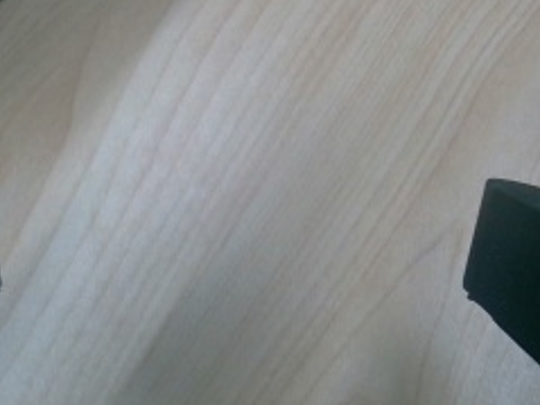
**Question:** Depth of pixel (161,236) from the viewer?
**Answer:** 17.4 cm

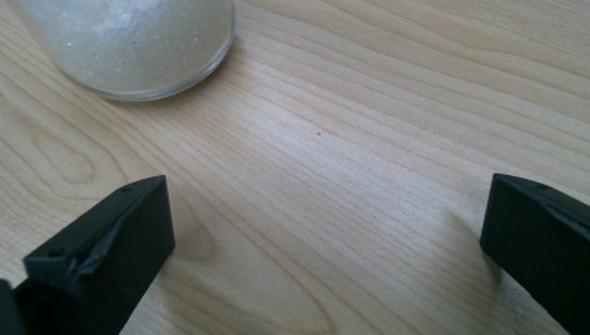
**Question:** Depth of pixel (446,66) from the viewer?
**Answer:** 16.1 cm

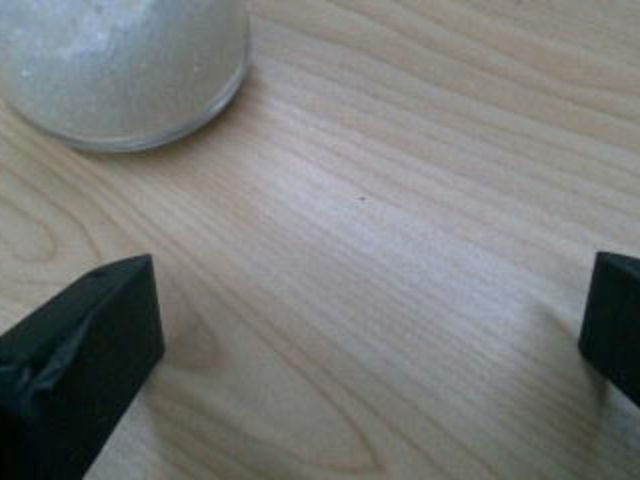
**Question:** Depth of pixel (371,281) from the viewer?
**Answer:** 13.5 cm

